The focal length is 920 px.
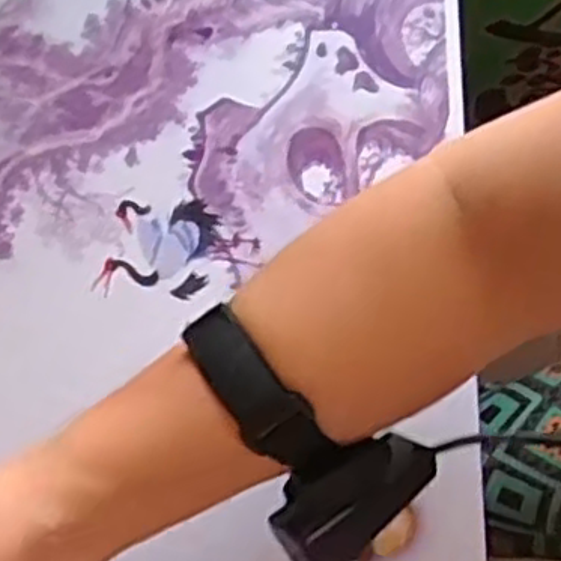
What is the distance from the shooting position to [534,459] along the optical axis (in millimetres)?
637

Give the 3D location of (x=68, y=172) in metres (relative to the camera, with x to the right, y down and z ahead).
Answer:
(-0.110, -0.058, 0.505)

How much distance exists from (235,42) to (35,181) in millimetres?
130

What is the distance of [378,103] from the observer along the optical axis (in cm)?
49.6

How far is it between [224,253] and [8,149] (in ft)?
0.425

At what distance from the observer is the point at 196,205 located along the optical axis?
49.5 centimetres

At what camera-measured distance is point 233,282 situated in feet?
1.575

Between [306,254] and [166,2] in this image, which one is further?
[166,2]

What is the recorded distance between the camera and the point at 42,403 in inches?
19.02

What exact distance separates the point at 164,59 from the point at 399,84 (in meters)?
0.129

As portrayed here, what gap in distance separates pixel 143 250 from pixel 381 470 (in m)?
0.180

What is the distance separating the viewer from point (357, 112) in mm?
498

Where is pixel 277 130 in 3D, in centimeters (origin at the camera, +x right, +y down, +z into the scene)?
(-0.1, -8.2, 50.1)

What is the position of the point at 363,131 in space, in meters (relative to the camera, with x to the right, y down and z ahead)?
(0.046, -0.081, 0.498)

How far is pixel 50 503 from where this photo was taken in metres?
0.353

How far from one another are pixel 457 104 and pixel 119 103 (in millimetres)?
183

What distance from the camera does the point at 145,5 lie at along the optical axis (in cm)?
52.1

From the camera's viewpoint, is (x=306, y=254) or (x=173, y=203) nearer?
(x=306, y=254)

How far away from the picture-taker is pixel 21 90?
1.697 ft

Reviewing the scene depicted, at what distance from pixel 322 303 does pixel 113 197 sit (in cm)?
19.4
